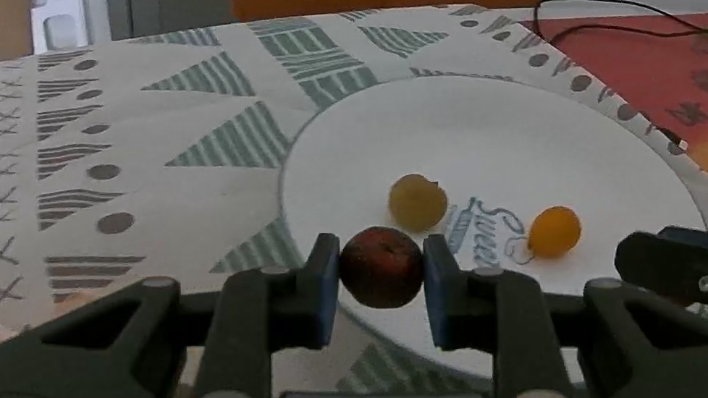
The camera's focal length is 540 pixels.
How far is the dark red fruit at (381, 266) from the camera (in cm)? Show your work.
Actual size ≈ 2.1 cm
Opposite edges: (381, 226), (381, 309)
Apparent size = 309 - 226 = 83 px
Depth = focal length · actual size / apparent size = 540 · 2.1 / 83 = 13.7 cm
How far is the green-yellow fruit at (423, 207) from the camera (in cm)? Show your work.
Actual size ≈ 2.9 cm
Opposite edges: (388, 192), (443, 216)
Apparent size = √((443 - 388)² + (216 - 192)²) = 60 px
Depth = focal length · actual size / apparent size = 540 · 2.9 / 60 = 26.1 cm
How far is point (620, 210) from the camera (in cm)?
26.4
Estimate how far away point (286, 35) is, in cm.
42.8
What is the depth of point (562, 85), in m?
0.392
